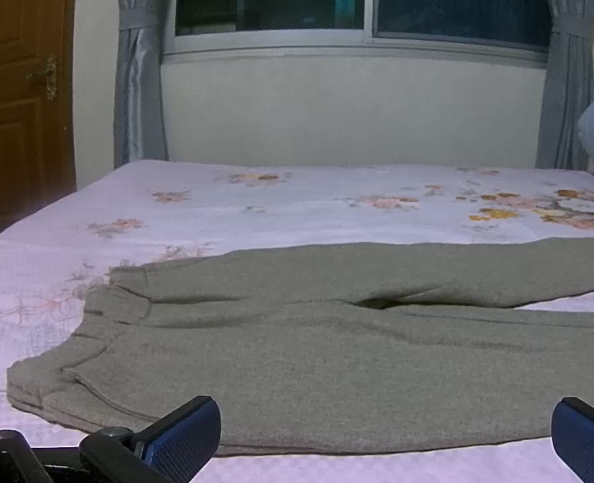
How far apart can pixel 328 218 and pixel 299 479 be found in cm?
61.2

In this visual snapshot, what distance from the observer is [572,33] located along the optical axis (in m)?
1.698

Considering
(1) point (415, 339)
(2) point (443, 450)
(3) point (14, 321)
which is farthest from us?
(3) point (14, 321)

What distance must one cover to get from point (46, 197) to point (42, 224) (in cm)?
133.7

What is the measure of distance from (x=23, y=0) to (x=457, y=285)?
7.308 feet

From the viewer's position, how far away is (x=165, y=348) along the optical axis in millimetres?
410

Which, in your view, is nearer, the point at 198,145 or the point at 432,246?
the point at 432,246

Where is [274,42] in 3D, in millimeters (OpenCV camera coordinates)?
(-113, -785, 1918)

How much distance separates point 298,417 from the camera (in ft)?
1.045

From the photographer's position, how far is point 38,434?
0.305m

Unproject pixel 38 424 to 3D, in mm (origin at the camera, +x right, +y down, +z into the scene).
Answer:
(-193, 124, 316)

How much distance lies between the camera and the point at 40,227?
0.846 metres

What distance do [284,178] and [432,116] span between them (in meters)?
0.899

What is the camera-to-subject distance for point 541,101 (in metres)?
1.876

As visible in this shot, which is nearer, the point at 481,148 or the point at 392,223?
the point at 392,223

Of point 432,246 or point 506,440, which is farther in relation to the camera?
point 432,246

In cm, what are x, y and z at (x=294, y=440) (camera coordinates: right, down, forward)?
(-0.4, 11.9, 29.3)

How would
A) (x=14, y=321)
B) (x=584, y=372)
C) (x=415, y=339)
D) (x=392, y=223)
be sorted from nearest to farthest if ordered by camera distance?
(x=584, y=372), (x=415, y=339), (x=14, y=321), (x=392, y=223)

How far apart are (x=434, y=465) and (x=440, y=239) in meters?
0.478

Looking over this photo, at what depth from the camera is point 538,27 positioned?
1.849 metres

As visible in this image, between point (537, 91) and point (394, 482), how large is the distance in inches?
79.04

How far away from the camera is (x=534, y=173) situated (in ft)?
4.607

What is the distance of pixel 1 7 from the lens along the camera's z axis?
5.994 feet
